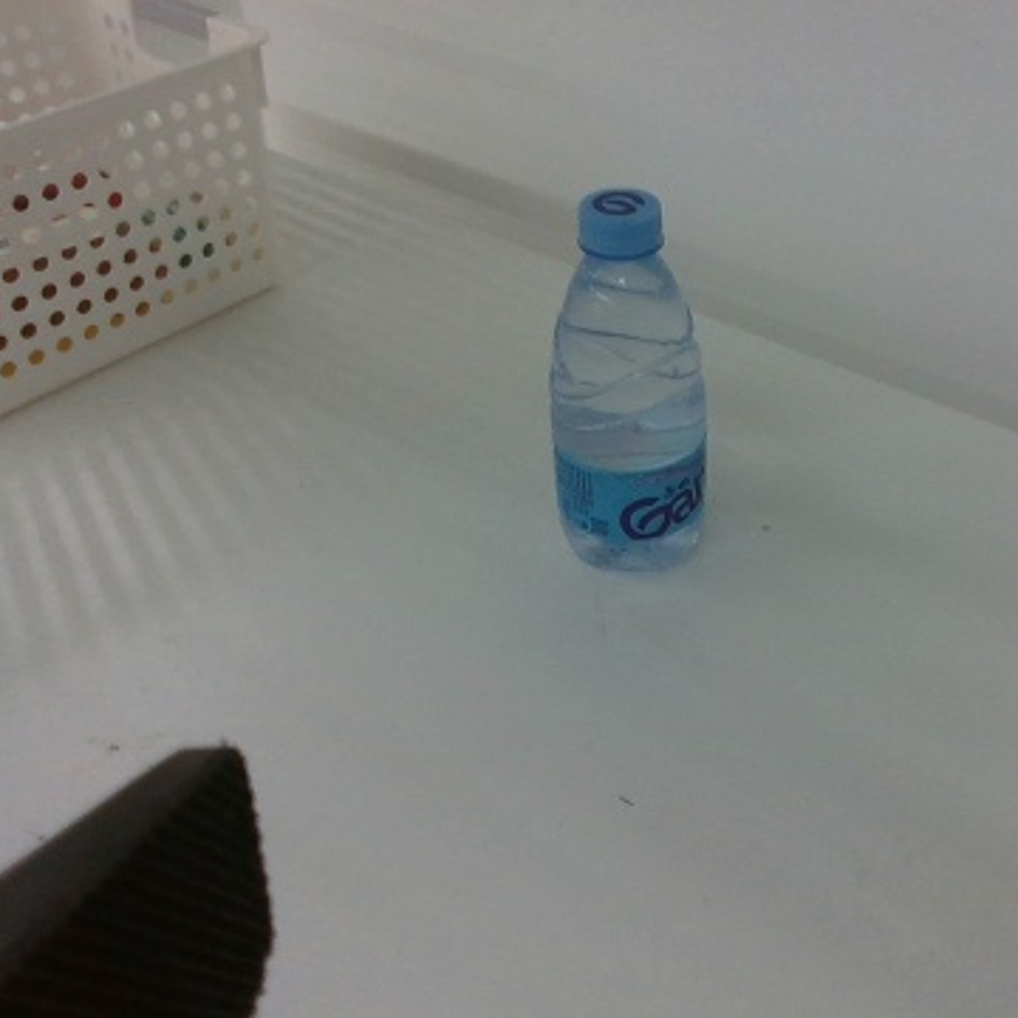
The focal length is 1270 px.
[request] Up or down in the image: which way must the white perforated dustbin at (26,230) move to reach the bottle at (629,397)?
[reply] down
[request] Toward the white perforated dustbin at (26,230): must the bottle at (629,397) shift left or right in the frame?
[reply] left
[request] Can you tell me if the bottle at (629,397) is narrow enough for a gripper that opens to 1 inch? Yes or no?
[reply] No.
